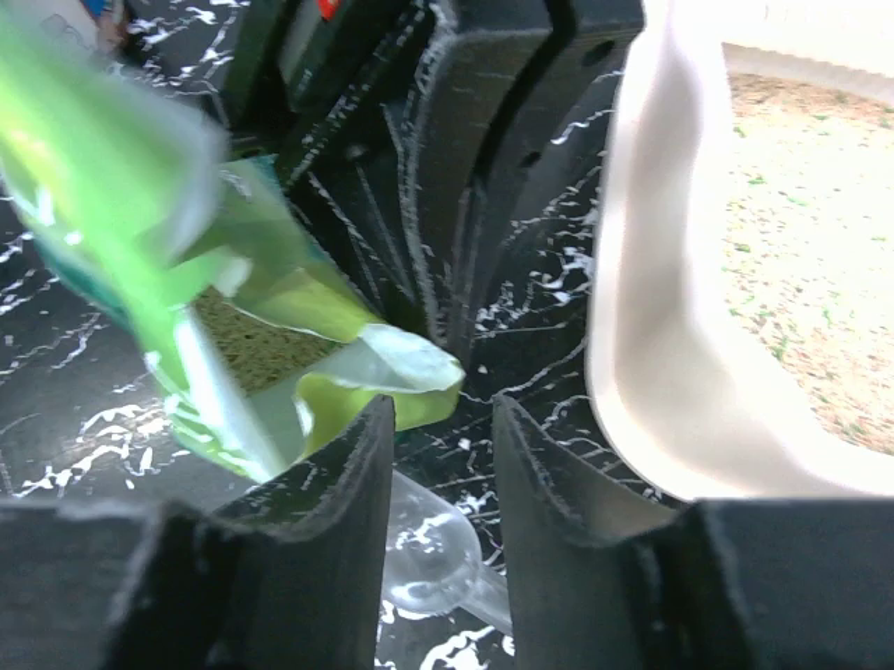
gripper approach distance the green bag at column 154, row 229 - 0.023 metres
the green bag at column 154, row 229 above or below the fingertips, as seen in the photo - above
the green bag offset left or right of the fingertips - 0.070 metres to the left
